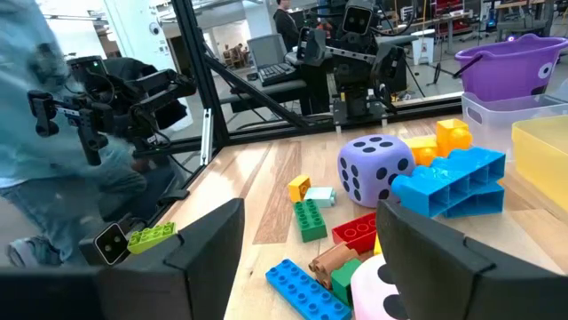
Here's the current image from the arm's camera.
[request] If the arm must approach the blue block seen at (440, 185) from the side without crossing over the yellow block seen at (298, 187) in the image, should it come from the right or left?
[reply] right
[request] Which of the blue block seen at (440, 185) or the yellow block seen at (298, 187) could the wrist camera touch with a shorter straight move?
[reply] the blue block
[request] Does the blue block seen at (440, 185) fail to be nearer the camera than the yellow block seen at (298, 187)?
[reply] no
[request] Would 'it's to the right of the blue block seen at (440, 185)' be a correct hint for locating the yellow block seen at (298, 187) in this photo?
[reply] no
